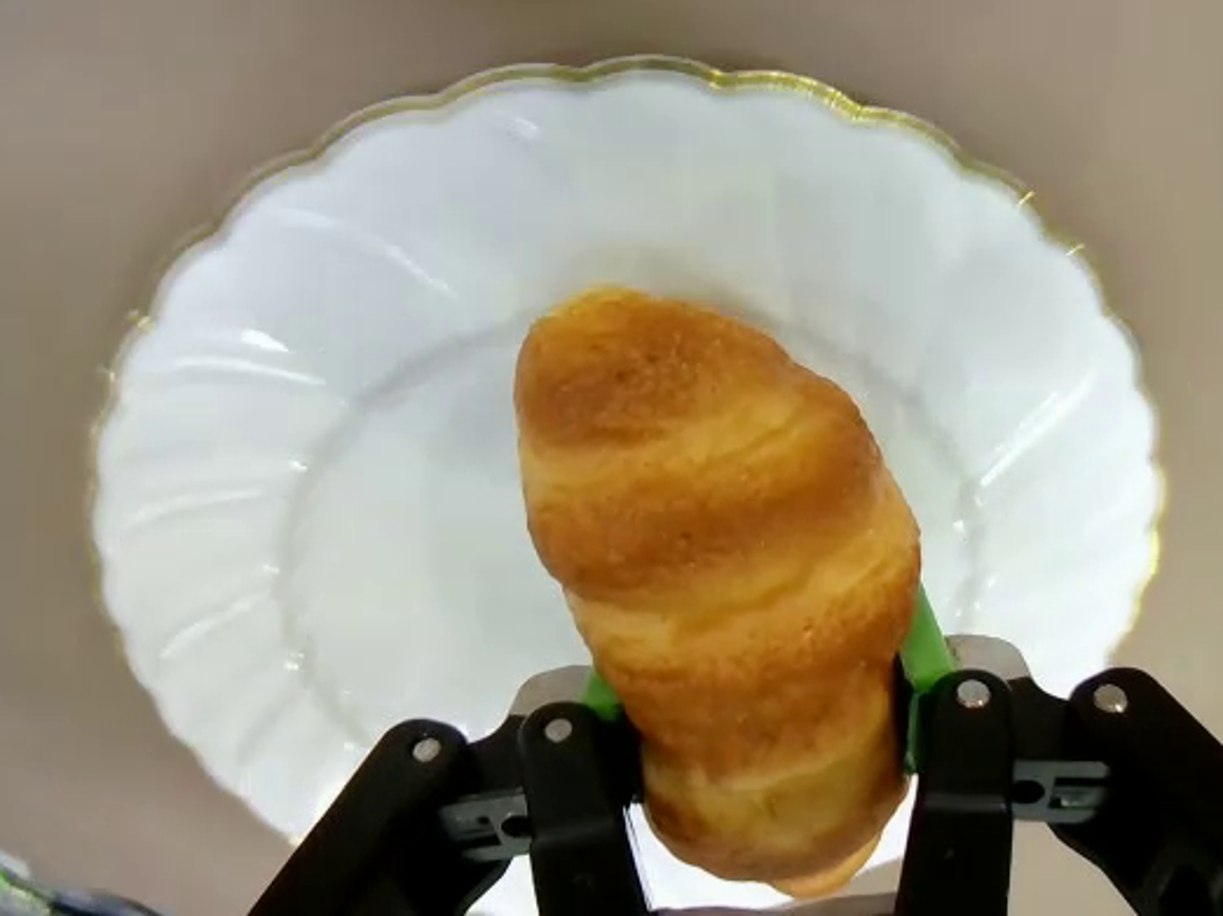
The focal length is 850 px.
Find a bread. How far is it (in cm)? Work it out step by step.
Position in the image: (725, 528)
Opposite edges: (586, 643), (906, 509)
Apparent span = sqrt((906 - 586)**2 + (643 - 509)**2) = 347 px
Physical span ~ 4.8 cm
Distance from the camera = focal length * physical span / apparent span = 850 * 4.8 / 347 = 11.8 cm
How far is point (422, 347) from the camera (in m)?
0.13
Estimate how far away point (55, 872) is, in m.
0.21
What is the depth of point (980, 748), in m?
0.09
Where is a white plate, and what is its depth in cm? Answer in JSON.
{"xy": [322, 577], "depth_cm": 14.9}
